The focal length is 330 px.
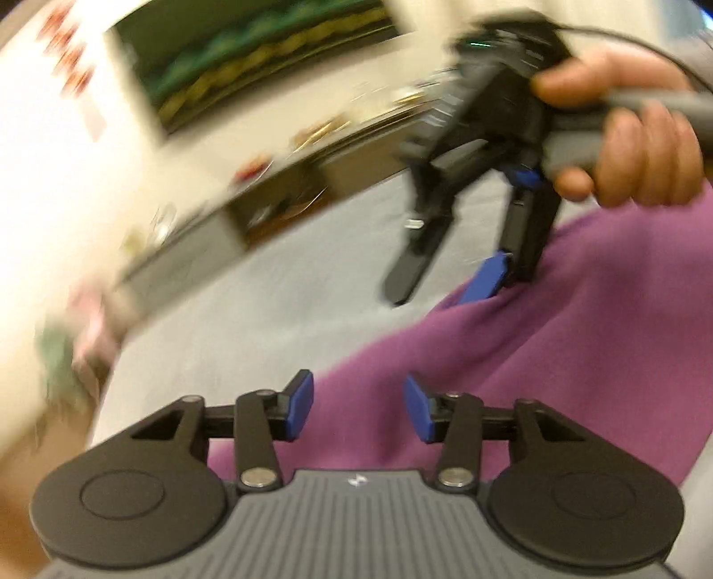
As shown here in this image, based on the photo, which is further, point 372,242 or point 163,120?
point 163,120

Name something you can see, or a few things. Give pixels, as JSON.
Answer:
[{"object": "purple garment", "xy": [556, 338]}]

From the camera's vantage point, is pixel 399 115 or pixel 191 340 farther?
pixel 399 115

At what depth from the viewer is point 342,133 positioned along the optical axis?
1.41 meters

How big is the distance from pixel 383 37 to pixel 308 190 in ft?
3.12

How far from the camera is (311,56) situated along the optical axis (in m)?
1.29

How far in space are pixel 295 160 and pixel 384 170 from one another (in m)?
0.41

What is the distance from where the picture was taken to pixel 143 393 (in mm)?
335

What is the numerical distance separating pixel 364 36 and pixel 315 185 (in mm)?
865

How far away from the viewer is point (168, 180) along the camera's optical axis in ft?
4.81

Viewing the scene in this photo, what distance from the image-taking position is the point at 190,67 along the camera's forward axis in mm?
1111

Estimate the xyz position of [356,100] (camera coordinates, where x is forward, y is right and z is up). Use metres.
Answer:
(1.464, -0.003, 1.029)

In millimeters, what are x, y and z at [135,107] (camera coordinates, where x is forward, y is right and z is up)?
(1189, -1134, 999)

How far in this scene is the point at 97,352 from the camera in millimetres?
1454

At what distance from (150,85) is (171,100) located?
0.15 meters

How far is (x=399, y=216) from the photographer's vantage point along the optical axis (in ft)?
1.35

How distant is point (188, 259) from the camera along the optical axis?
1384 millimetres

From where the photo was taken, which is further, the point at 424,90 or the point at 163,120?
the point at 424,90
